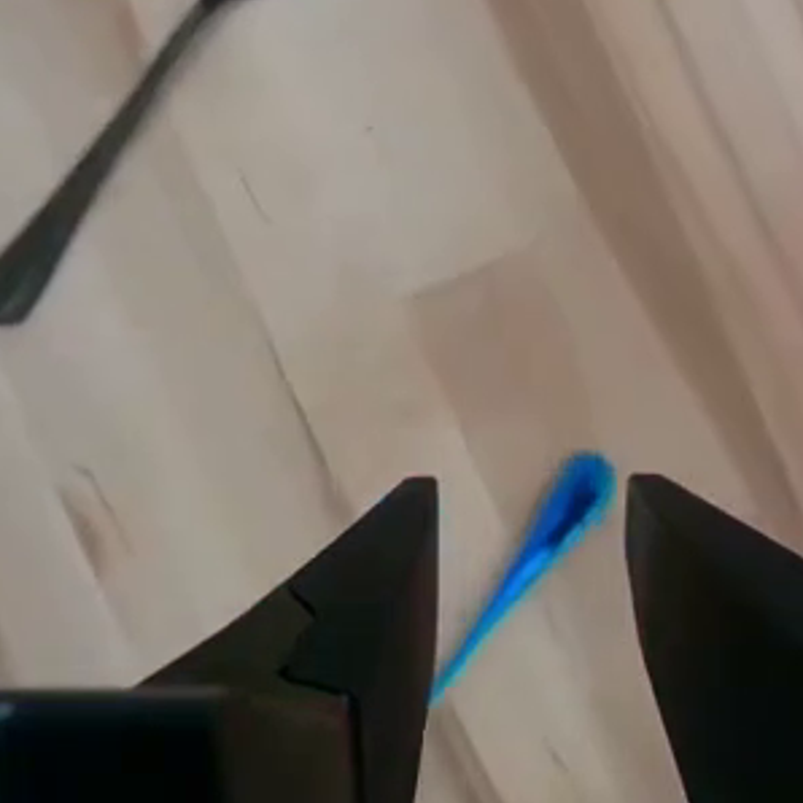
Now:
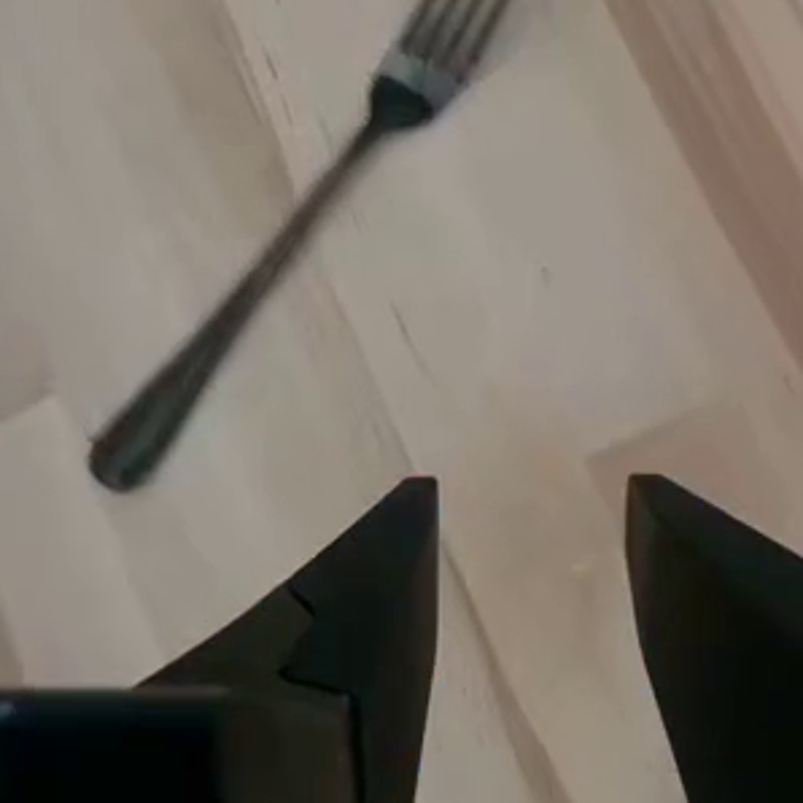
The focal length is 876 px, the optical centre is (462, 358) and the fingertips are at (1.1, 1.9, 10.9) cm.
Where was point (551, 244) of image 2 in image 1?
[376, 106]
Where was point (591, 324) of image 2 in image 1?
[410, 180]
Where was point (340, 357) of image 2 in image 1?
[192, 205]
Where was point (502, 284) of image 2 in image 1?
[333, 142]
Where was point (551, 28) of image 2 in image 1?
out of view
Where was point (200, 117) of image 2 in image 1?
out of view
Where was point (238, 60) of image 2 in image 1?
out of view
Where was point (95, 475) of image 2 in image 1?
out of view
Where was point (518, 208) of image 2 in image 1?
[347, 72]
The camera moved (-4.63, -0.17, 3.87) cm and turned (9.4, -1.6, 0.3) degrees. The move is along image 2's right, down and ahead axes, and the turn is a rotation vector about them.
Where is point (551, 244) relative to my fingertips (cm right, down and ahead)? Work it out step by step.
Match in image 1: (376, 106)
Lens distortion: small
With the camera's turn undone = (376, 106) rotated by (-9.4, 1.6, -0.3) degrees = (402, 257)
Parallax in x = 402 − 551 = -149 px
Pixels from centre = 402 − 462 = -60 px
Depth = (focal length × move right − pixels from centre × move ahead) ÷ parallax = (876 × (-4.63) − (-60) × 3.87) ÷ (-149) = (-4055.88 − (-232.2)) ÷ (-149) = -3823.68 ÷ (-149) = 25.7 cm
Right of the camera = (x − centre x) × depth ÷ focal length = (551 − 462) × 25.7 ÷ 876 = 2.6 cm
Down from the camera = (y − centre y) × depth ÷ focal length = (244 − 358) × 25.7 ÷ 876 = -3.3 cm
From the fingertips = (right, down, depth) − fingertips = (2.6, -3.3, 25.7) − (1.1, 1.9, 10.9) = (1.5, -5.2, 14.8) cm
If I closed now, would that point be between the fingertips? no
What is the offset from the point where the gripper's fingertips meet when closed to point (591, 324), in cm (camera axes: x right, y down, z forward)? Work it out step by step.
Match in image 1: (410, 180)
Lens distortion: small
With the camera's turn undone = (410, 180) rotated by (-9.4, 1.6, -0.3) degrees = (435, 326)
Parallax in x = 435 − 591 = -156 px
Pixels from centre = 435 − 462 = -27 px
Depth = (focal length × move right − pixels from centre × move ahead) ÷ parallax = (876 × (-4.63) − (-27) × 3.87) ÷ (-156) = (-4055.88 − (-104.49)) ÷ (-156) = -3951.39 ÷ (-156) = 25.3 cm
Right of the camera = (x − centre x) × depth ÷ focal length = (591 − 462) × 25.3 ÷ 876 = 3.7 cm
Down from the camera = (y − centre y) × depth ÷ focal length = (324 − 358) × 25.3 ÷ 876 = -1.0 cm
From the fingertips = (right, down, depth) − fingertips = (3.7, -1.0, 25.3) − (1.1, 1.9, 10.9) = (2.6, -2.9, 14.4) cm
If I closed now, would that point be between the fingertips? no
